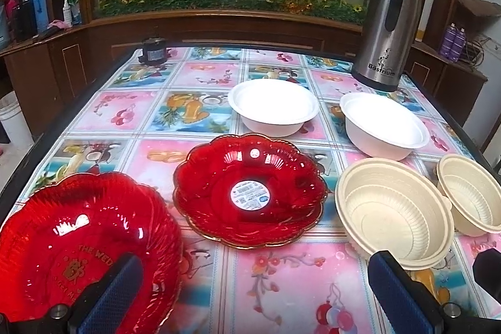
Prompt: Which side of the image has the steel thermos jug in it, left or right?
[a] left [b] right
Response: [b]

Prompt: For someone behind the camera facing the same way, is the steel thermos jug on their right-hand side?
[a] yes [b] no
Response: [a]

